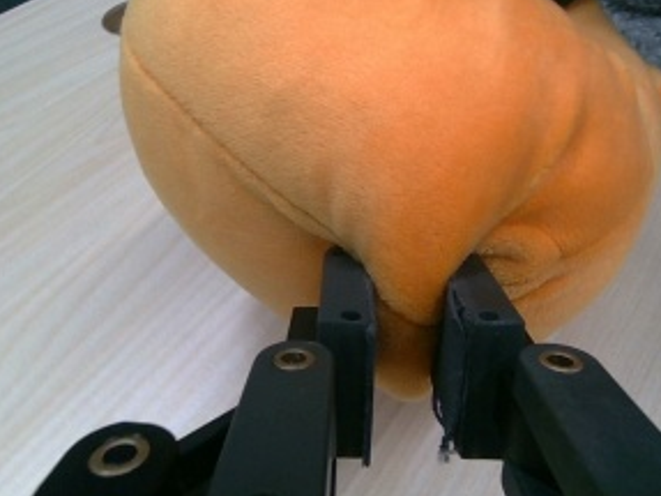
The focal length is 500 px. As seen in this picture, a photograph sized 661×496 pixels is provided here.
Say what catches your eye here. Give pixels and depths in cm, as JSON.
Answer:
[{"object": "plush toy", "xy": [385, 155], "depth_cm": 8.2}]

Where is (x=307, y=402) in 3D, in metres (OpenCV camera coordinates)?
(-0.003, 0.019, 0.062)

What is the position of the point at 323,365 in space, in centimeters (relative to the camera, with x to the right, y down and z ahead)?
(-0.1, 1.6, 6.9)

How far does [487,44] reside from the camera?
0.084 meters

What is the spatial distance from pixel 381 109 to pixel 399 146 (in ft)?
0.054

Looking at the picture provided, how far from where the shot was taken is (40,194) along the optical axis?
0.823 ft

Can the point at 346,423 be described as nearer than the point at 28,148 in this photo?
Yes

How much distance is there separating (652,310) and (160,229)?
215 millimetres

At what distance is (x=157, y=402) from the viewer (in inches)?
7.24

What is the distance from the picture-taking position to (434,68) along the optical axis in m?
0.099

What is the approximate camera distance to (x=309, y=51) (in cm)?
8.6

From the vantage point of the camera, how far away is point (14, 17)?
0.356 meters

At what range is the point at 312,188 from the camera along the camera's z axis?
0.089 m

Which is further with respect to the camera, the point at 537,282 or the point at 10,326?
the point at 10,326

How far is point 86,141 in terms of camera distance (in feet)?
0.895

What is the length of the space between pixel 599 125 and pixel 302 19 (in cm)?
5.8

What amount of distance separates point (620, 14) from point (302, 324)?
308mm

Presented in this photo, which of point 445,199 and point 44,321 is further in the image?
point 44,321
